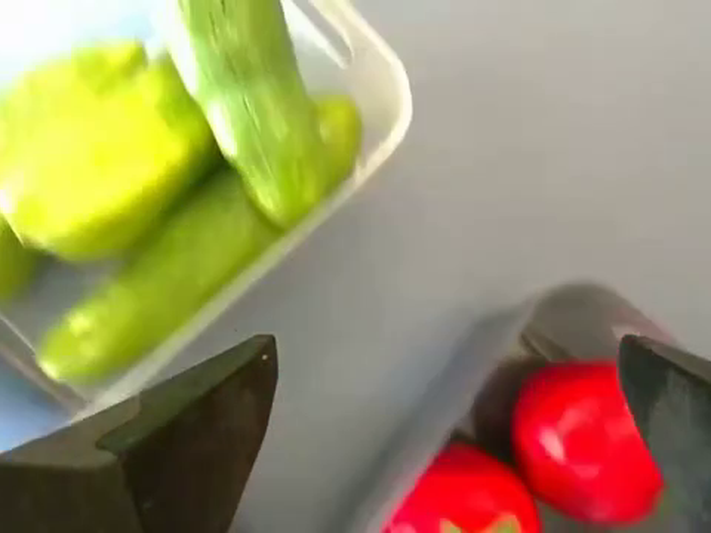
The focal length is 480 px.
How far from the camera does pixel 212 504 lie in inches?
3.24

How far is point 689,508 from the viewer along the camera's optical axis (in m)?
0.08

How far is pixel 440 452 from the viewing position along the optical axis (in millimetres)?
216

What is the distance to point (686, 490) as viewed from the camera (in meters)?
0.08

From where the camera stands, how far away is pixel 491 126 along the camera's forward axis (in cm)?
25.8

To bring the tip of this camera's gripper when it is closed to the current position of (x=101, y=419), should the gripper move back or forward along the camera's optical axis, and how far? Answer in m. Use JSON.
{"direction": "back", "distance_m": 0.037}

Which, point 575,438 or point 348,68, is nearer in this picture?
point 575,438

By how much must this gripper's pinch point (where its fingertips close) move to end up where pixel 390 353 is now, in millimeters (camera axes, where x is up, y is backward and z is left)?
(-24, -138, 4)

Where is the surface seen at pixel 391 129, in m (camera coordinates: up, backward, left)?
(0.071, -0.249, -0.019)

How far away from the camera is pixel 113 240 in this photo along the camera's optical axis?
0.630 feet

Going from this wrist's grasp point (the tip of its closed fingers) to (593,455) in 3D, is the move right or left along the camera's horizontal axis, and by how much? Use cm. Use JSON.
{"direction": "right", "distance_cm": 7.5}

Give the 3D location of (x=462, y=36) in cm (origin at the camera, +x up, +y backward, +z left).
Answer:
(12.8, -26.1, -6.0)

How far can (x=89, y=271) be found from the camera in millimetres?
228

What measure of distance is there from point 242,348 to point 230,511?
3.0 centimetres

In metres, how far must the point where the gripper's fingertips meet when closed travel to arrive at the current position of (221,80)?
0.12

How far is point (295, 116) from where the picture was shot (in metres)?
0.18

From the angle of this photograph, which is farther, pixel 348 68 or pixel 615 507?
pixel 348 68

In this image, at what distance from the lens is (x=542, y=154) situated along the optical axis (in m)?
0.26

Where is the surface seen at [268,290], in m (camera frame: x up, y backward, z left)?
(-0.012, -0.245, 0.042)

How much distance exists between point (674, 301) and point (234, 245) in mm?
237

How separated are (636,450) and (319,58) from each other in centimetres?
23.9

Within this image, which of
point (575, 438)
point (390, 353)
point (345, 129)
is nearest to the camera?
point (575, 438)

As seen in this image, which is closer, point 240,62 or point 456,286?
point 240,62

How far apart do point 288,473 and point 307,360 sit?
0.06 metres

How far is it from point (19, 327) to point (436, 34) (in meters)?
0.25

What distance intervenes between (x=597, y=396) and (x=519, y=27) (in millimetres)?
203

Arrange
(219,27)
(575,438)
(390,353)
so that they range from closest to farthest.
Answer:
(219,27), (575,438), (390,353)
